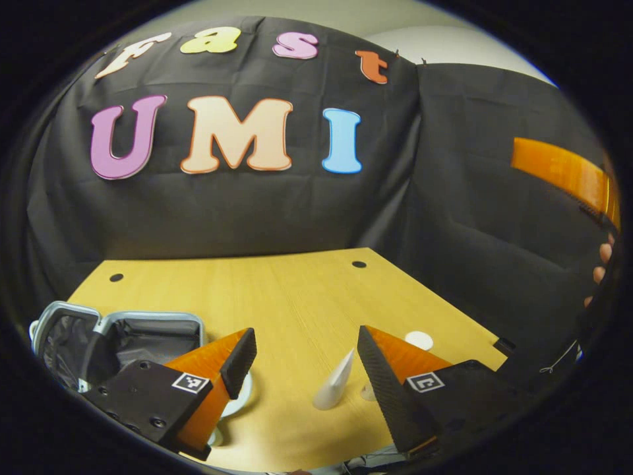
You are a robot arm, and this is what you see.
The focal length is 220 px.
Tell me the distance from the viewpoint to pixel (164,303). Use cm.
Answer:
~38.6cm
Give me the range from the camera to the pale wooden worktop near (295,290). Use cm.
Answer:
~51.9cm
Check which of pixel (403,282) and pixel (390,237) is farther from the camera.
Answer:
Pixel (390,237)
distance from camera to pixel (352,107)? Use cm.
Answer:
~64.2cm
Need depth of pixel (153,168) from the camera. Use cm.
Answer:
~45.3cm
